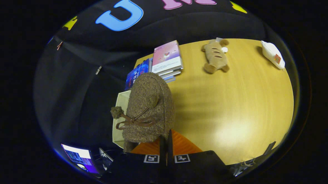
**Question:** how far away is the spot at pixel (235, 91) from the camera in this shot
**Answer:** 29.5 cm

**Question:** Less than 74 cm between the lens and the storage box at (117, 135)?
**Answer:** Yes

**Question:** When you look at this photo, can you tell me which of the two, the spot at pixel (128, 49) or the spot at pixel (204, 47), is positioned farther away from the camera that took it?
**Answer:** The spot at pixel (128, 49)

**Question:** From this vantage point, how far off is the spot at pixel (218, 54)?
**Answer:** 33.5 cm

